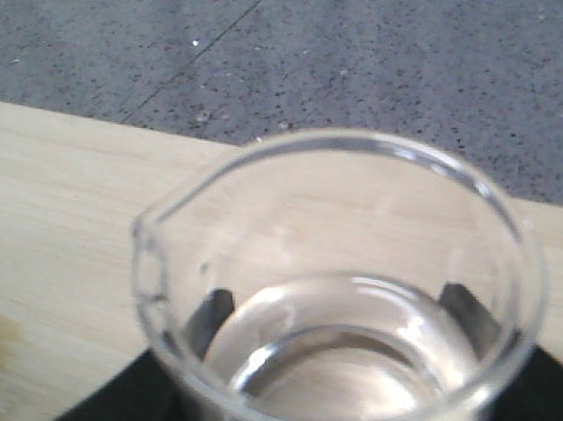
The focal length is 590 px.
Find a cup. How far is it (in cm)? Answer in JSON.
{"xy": [340, 286], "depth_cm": 14.5}
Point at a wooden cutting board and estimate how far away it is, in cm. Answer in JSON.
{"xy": [50, 187], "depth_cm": 19.0}
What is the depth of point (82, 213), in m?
0.179
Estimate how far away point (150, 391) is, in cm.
7.7
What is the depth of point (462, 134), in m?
0.228
